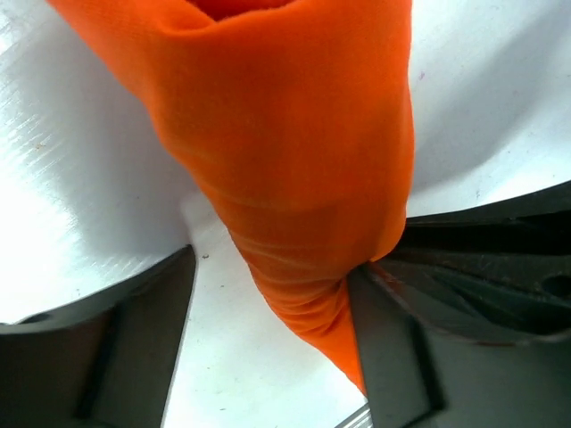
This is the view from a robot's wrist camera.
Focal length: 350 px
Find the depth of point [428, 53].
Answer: 14.3cm, roughly.
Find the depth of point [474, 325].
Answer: 7.4cm, roughly.
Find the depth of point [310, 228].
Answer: 10.8cm, roughly.
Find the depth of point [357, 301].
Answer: 13.1cm, roughly.
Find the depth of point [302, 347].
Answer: 23.5cm, roughly.
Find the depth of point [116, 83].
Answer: 10.4cm, roughly.
